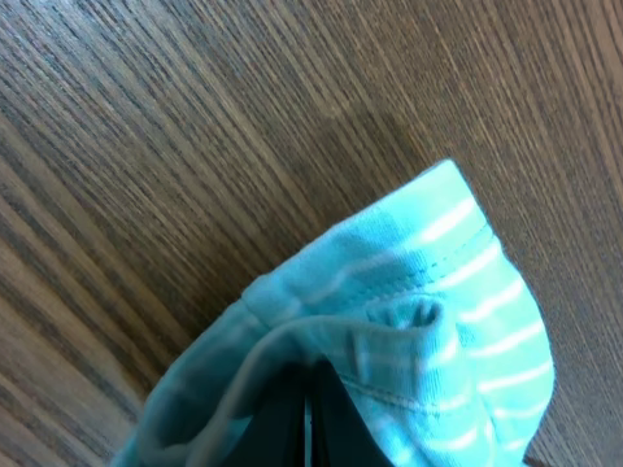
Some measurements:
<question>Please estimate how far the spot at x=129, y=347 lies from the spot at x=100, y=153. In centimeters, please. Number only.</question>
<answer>4.2</answer>
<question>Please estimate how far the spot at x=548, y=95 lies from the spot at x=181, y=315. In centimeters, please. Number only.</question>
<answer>11.0</answer>
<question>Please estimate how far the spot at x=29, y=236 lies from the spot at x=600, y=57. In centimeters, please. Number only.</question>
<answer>14.7</answer>
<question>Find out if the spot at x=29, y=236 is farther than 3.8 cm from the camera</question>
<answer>Yes</answer>
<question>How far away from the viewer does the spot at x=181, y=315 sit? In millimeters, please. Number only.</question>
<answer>94</answer>
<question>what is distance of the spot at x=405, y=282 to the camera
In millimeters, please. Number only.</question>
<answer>97</answer>
